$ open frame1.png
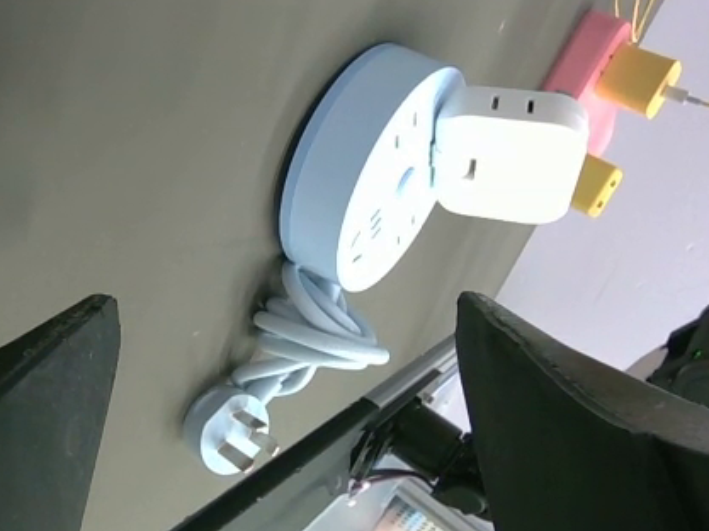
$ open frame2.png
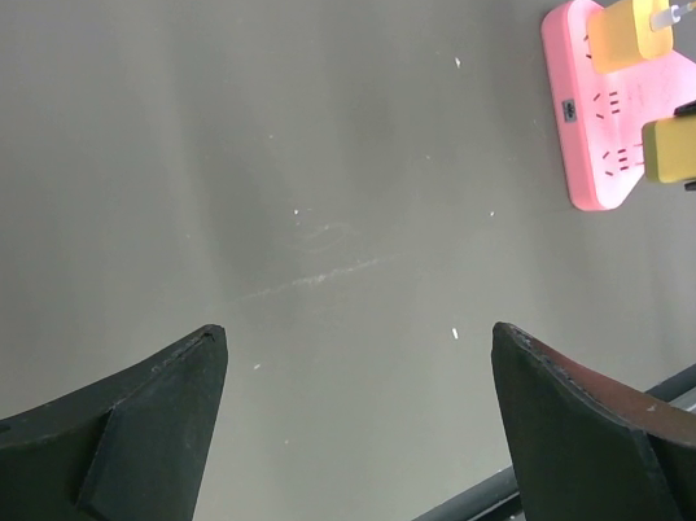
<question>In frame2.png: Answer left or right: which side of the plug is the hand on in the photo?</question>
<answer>left</answer>
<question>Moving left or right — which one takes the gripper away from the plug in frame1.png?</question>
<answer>right</answer>
